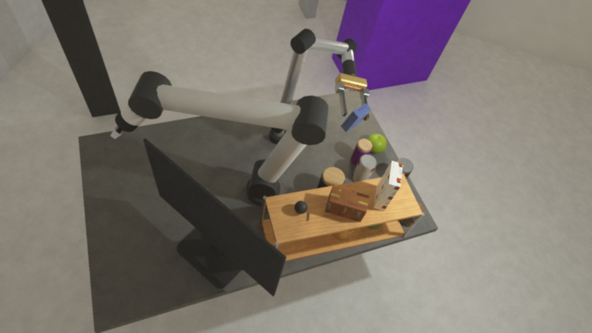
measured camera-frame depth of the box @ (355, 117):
1.28 m
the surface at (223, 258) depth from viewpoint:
1.36 m
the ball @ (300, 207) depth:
1.26 m
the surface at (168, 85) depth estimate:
1.19 m
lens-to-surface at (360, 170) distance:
1.54 m
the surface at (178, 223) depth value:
1.41 m
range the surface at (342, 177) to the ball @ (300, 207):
0.28 m
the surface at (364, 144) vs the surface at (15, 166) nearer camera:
the surface at (364, 144)
